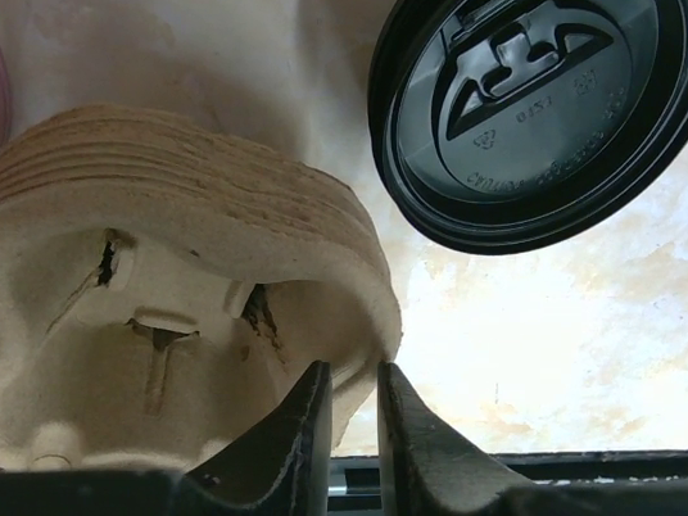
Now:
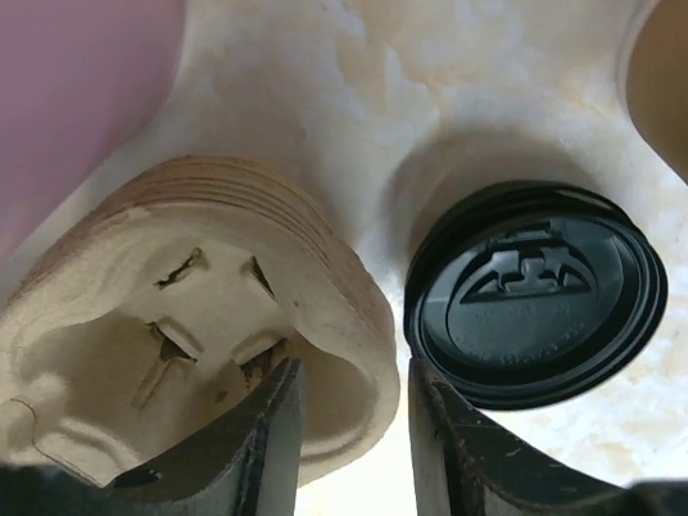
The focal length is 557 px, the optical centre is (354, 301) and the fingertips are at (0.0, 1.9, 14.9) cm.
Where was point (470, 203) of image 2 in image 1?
[396, 9]
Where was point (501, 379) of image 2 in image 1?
[550, 202]
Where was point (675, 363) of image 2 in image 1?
out of view
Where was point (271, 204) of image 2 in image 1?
[93, 157]
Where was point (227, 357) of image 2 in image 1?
[225, 315]
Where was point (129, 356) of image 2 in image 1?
[121, 365]
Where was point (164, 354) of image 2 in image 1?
[159, 344]
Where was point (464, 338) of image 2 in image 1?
[476, 176]
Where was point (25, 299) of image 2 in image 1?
out of view
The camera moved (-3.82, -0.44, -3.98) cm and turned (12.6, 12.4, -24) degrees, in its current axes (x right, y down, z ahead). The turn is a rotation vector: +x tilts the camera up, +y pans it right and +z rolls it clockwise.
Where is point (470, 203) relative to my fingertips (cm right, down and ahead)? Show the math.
Same point in image 1: (396, 9)
Lens distortion: small
Corrected for the turn = (396, 9) rotated by (-12.6, -12.4, 24) degrees = (361, 165)
Disparity in x = 361 - 470 = -109 px
Pixels from centre = 361 - 354 = 7 px
Depth = (focal length * move right - pixels from centre * move ahead) / disparity = (557 * (-3.82) - 7 * (-3.98)) / (-109) = (-2127.74 - (-27.86)) / (-109) = -2099.88 / (-109) = 19.3 cm
Right of the camera = (x - centre x) * depth / focal length = (470 - 354) * 19.3 / 557 = 4.0 cm
Down from the camera = (y - centre y) * depth / focal length = (203 - 301) * 19.3 / 557 = -3.4 cm
Offset = (right, down, depth) - fingertips = (4.0, -3.4, 19.3) - (0.0, 1.9, 14.9) = (4.0, -5.3, 4.4) cm
If I closed now, would that point be between the fingertips? no
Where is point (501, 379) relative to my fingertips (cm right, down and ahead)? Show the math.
Same point in image 1: (550, 202)
Lens distortion: small
Corrected for the turn = (550, 202) rotated by (-12.6, -12.4, 24) degrees = (422, 384)
Disparity in x = 422 - 501 = -79 px
Pixels from centre = 422 - 354 = 68 px
Depth = (focal length * move right - pixels from centre * move ahead) / disparity = (557 * (-3.82) - 68 * (-3.98)) / (-79) = (-2127.74 - (-270.64)) / (-79) = -1857.1 / (-79) = 23.5 cm
Right of the camera = (x - centre x) * depth / focal length = (501 - 354) * 23.5 / 557 = 6.2 cm
Down from the camera = (y - centre y) * depth / focal length = (379 - 301) * 23.5 / 557 = 3.3 cm
Offset = (right, down, depth) - fingertips = (6.2, 3.3, 23.5) - (0.0, 1.9, 14.9) = (6.2, 1.4, 8.6) cm
If I closed now, would that point be between the fingertips? no
